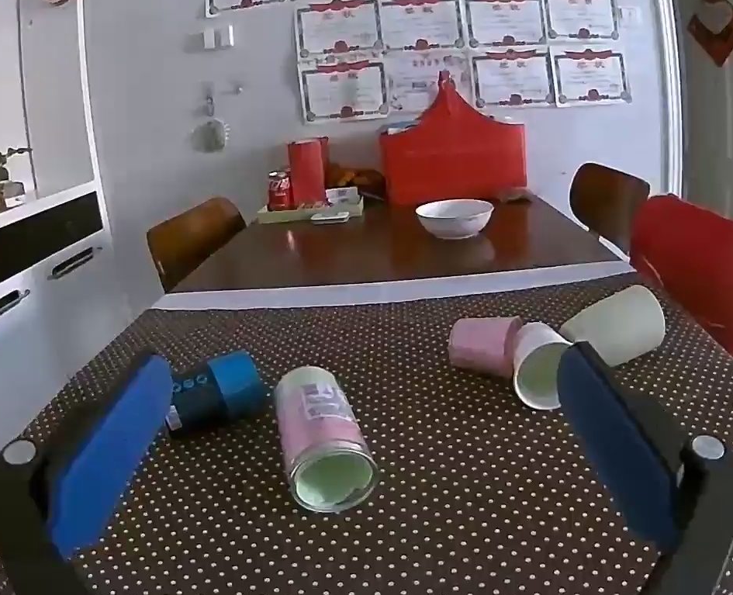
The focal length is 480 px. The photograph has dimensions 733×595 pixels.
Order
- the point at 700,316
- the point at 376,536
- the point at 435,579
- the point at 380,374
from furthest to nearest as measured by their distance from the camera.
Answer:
the point at 700,316
the point at 380,374
the point at 376,536
the point at 435,579

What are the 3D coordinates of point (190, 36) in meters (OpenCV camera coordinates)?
(-0.617, -0.879, 1.390)

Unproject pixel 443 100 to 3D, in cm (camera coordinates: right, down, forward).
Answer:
(22.0, -55.1, 125.8)

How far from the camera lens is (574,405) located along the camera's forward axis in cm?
10.5

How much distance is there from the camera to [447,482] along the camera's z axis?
388 mm

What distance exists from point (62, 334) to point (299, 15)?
4.420ft

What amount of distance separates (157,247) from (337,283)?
484mm

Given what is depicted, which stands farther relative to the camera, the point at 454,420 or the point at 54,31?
the point at 54,31

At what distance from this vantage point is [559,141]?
1.453 meters

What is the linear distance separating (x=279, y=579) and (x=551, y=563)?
192 mm

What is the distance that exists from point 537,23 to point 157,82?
4.386 ft

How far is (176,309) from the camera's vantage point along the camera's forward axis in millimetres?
781

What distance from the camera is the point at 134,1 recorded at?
1.339 m

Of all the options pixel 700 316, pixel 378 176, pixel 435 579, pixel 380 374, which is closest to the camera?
pixel 435 579

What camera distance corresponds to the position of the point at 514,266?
2.705 ft

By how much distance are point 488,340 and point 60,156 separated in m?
1.807

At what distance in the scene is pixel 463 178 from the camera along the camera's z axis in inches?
52.00

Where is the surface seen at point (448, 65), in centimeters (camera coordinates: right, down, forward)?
(26.7, -73.3, 138.5)

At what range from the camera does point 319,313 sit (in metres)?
0.730

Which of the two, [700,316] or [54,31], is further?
[54,31]

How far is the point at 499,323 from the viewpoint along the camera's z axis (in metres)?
0.508

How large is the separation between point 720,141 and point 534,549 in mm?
2528

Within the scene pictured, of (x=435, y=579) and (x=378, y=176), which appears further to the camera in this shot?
(x=378, y=176)
